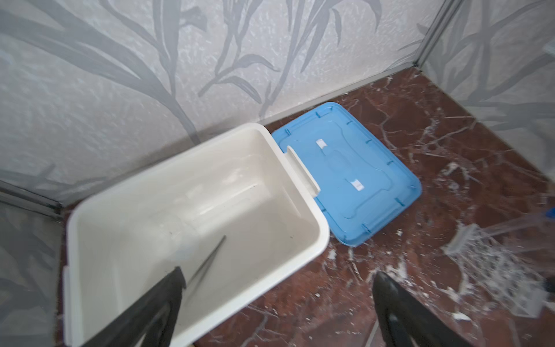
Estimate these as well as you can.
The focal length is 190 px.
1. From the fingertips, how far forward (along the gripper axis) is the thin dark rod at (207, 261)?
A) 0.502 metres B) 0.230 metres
B
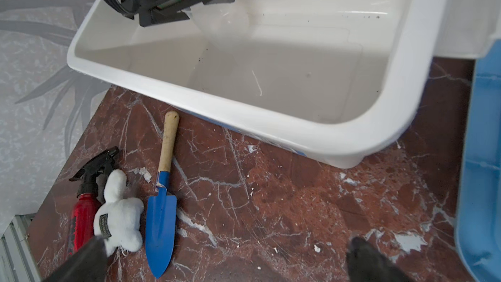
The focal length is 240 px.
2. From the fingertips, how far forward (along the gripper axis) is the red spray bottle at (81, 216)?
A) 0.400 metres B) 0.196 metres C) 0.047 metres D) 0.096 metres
B
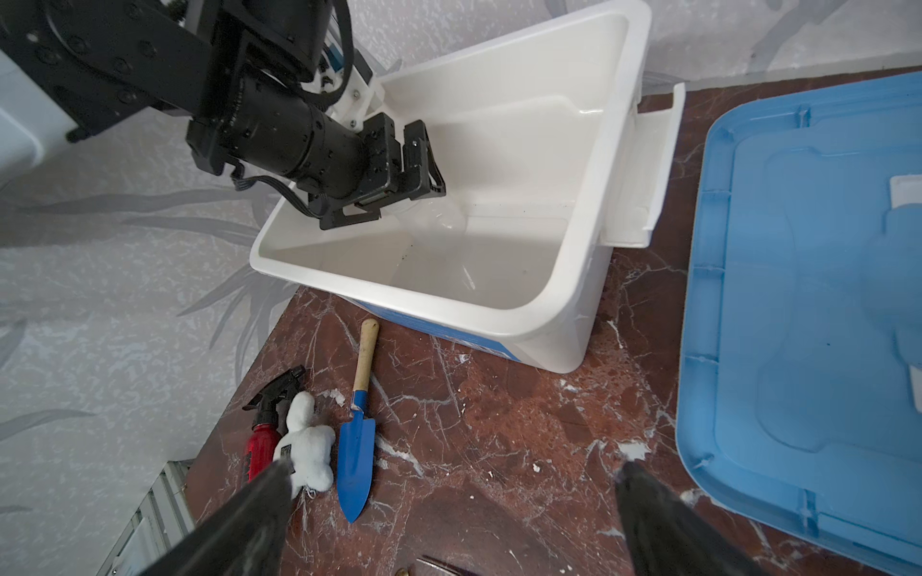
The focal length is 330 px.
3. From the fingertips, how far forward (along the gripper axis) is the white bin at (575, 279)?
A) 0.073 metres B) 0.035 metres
A
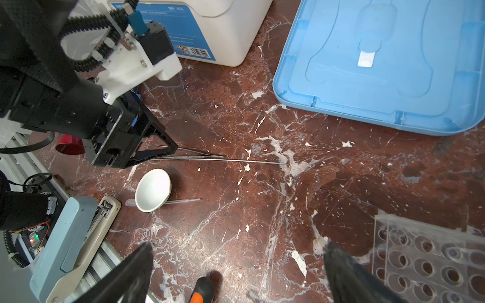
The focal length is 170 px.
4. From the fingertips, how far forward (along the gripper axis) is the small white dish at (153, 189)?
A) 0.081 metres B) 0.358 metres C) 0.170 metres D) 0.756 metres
C
